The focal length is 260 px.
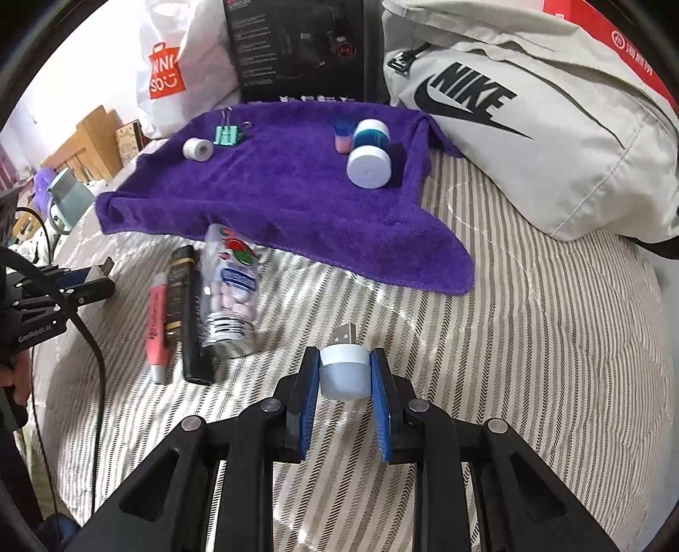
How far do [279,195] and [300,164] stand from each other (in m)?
0.05

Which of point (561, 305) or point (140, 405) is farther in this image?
point (561, 305)

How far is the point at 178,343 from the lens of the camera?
0.15m

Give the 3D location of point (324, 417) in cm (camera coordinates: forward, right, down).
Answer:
(12.6, -1.1, 6.8)

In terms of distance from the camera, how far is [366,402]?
5.09 inches

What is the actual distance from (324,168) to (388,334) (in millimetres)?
167

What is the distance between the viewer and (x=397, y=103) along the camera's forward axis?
267 mm

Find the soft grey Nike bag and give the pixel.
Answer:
(552,140)

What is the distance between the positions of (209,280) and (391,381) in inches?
4.55

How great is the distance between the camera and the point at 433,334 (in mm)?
146

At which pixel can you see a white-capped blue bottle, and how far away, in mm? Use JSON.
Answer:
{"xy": [370, 155], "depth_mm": 180}

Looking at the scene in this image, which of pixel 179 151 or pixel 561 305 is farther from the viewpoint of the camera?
pixel 179 151

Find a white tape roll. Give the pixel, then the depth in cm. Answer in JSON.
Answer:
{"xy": [197, 149], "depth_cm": 24.4}

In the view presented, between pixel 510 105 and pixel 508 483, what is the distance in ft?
0.79

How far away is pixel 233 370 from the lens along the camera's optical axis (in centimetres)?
14.0

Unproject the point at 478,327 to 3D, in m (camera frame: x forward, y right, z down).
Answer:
(0.147, 0.084, 0.024)

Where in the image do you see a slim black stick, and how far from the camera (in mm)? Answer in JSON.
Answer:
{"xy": [193, 327], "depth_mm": 138}

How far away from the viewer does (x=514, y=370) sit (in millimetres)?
131

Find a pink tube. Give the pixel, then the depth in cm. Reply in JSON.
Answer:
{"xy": [156, 323], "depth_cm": 14.5}

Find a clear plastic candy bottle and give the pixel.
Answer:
[229, 285]

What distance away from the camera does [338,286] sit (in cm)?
16.6

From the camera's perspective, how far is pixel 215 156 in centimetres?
26.2

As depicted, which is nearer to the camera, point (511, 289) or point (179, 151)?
point (511, 289)
